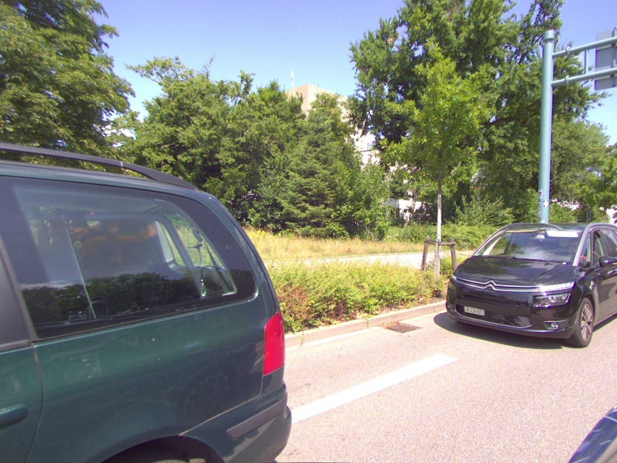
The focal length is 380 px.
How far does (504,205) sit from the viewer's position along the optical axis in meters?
26.5

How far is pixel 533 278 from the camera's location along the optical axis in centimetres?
499

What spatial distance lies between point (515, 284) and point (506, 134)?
71.6 ft

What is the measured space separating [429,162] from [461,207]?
50.0 feet

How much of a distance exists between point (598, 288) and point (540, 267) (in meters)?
0.80

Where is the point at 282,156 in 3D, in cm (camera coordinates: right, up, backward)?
(-158, 456, -2406)

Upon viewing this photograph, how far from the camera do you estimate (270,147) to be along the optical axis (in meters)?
25.1

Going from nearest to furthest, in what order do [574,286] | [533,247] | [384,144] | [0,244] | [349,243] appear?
[0,244] < [574,286] < [533,247] < [384,144] < [349,243]

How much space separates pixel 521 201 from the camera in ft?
93.9

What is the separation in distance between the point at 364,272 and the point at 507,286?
2.36m

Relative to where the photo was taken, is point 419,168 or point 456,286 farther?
point 419,168

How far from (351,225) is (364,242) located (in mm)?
2486

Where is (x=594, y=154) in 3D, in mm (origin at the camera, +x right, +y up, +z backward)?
(25889, 6697, -34472)

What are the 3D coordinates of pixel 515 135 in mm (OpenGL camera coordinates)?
(12639, 5635, -23221)

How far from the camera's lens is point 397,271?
306 inches

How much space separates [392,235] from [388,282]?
1590 centimetres

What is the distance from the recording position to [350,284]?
6.37 m

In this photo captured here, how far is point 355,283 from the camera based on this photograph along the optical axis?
269 inches

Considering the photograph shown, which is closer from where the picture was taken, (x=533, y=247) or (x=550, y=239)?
(x=533, y=247)

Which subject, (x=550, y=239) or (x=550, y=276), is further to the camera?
(x=550, y=239)

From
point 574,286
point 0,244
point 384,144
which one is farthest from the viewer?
point 384,144

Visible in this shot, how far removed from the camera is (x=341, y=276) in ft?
19.1

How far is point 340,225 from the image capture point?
19.6m
